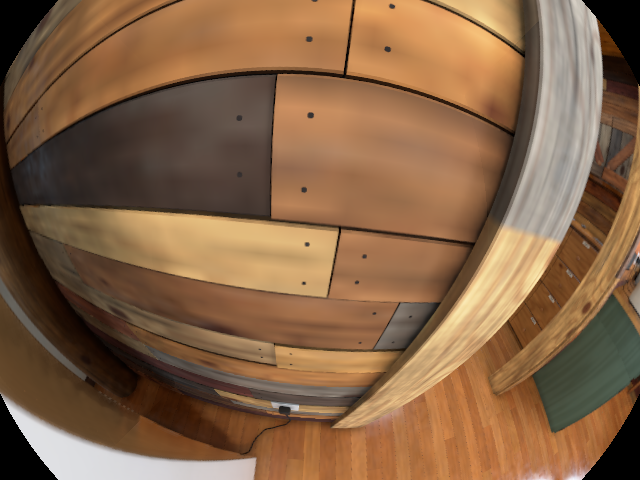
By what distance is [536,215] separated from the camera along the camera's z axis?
123 mm

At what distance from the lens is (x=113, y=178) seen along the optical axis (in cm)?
14.4

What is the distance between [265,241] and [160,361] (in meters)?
0.597

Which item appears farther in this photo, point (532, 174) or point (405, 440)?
point (405, 440)

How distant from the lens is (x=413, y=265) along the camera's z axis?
0.612ft

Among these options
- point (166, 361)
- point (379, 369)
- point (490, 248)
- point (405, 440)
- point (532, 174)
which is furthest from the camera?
point (405, 440)

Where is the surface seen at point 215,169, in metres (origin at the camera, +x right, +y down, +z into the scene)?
(-0.081, -0.054, 0.145)

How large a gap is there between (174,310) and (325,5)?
38.2 centimetres

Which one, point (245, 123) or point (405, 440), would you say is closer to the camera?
point (245, 123)

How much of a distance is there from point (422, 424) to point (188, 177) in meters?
1.248

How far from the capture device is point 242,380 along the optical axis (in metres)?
0.400

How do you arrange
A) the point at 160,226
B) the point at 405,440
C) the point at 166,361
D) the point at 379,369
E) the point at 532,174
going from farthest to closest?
the point at 405,440 > the point at 166,361 > the point at 379,369 > the point at 160,226 > the point at 532,174

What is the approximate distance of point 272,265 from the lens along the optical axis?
19.2 cm

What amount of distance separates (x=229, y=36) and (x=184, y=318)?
0.344 metres

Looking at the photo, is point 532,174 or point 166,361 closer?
point 532,174

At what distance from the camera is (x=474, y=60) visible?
0.280 feet

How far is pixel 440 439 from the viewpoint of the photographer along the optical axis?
0.591 metres

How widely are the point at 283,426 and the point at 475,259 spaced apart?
3.279 feet

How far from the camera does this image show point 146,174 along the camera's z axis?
14.5 centimetres

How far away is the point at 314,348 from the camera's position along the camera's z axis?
0.930ft

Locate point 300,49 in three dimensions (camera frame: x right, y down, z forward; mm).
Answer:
(-12, -120, 97)

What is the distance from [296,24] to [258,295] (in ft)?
0.804

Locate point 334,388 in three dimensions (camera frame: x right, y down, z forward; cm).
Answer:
(3.2, 32.8, 39.4)
